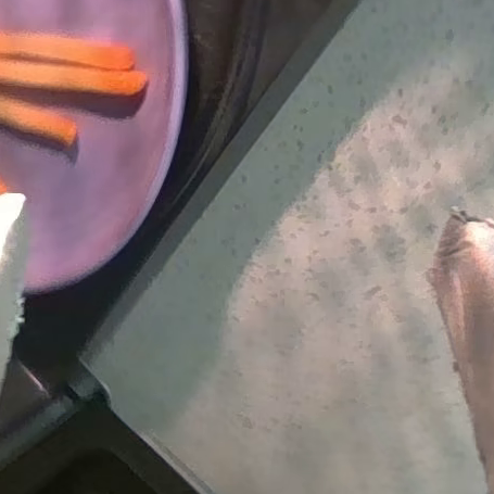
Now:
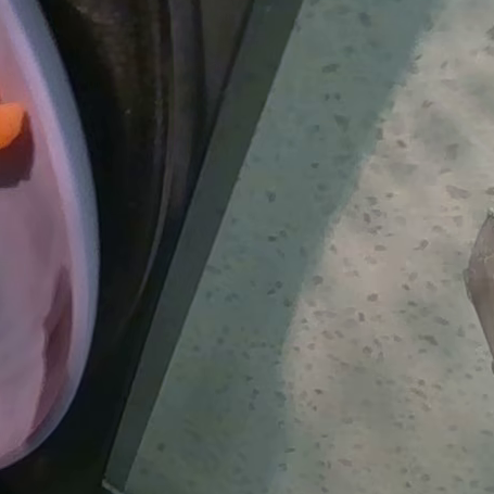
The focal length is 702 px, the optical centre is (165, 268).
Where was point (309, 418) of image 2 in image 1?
[225, 336]
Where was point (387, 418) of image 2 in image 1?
[274, 346]
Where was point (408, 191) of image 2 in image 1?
[326, 198]
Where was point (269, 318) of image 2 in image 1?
[219, 260]
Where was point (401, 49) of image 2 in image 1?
[344, 112]
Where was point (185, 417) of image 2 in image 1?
[139, 320]
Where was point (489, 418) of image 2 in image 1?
[337, 357]
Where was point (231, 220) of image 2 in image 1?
[214, 189]
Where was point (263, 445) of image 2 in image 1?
[187, 351]
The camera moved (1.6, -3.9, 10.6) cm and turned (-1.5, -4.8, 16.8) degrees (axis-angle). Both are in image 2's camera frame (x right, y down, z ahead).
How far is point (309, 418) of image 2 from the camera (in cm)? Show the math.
Match in image 1: (225, 336)
Lens distortion: small
Without the rotation = (225, 336) rotated by (1.5, 4.8, -16.8) degrees = (298, 289)
Shift in y = 289 - 418 = -129 px
Pixels from centre = 289 - 268 = 21 px
Depth = (focal length * move down - pixels from centre * move ahead) / shift = (702 * (-3.9) - 21 * 10.6) / (-129) = (-2737.8 - 222.6) / (-129) = -2960.4 / (-129) = 22.9 cm
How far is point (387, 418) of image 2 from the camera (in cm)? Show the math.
Match in image 1: (274, 346)
Lens distortion: small
Without the rotation = (274, 346) rotated by (1.5, 4.8, -16.8) degrees = (350, 285)
Shift in y = 285 - 418 = -133 px
Pixels from centre = 285 - 268 = 17 px
Depth = (focal length * move down - pixels from centre * move ahead) / shift = (702 * (-3.9) - 17 * 10.6) / (-133) = (-2737.8 - 180.2) / (-133) = -2918 / (-133) = 21.9 cm
